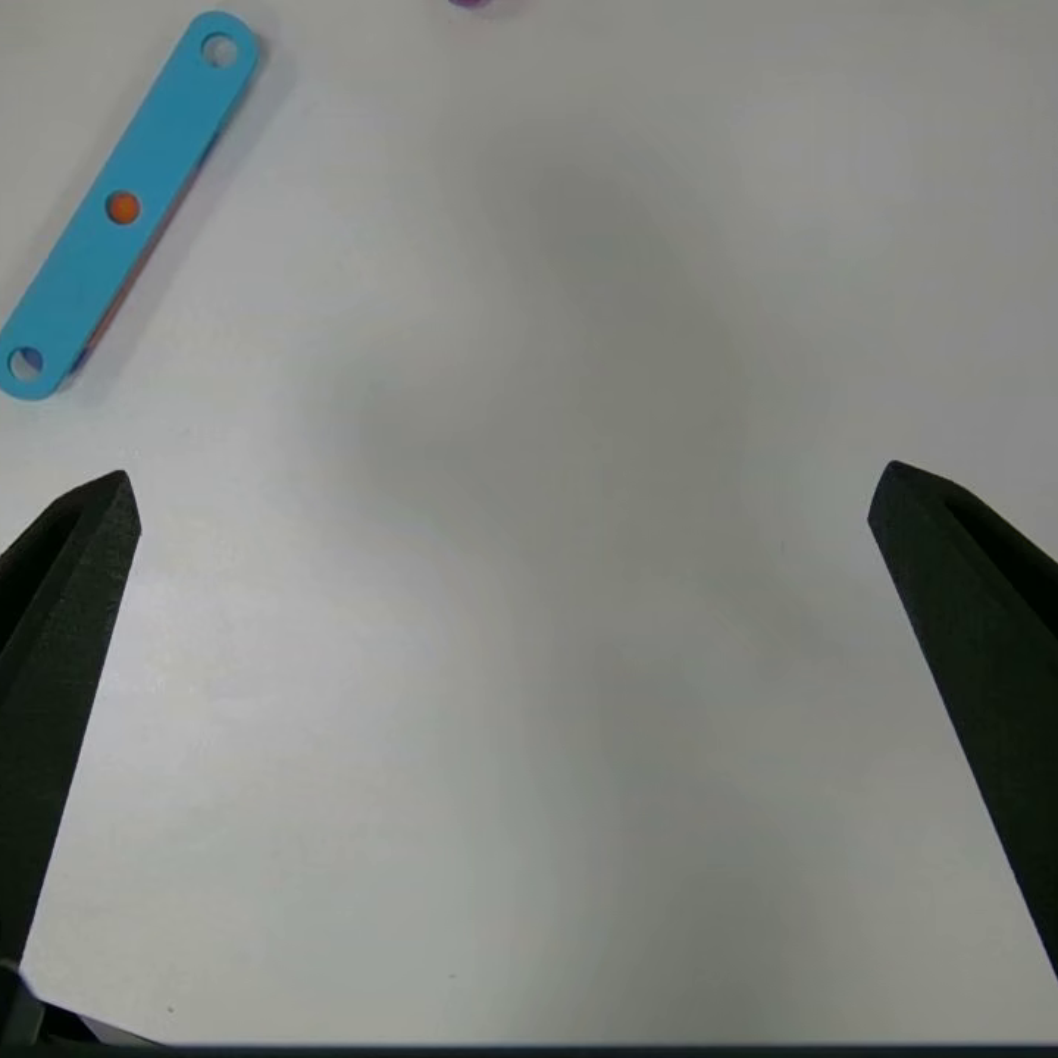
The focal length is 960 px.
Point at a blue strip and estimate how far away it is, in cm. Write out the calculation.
Pixel: (185, 108)
Edge pixels: (91, 187), (160, 229)
Apparent size = sqrt((160 - 91)^2 + (229 - 187)^2) = 81 px
Physical size: about 2.1 cm
Distance from the camera = focal length * physical size / apparent size = 960 * 2.1 / 81 = 24.9 cm
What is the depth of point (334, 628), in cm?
28.7
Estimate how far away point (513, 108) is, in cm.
28.0
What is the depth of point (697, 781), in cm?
30.2
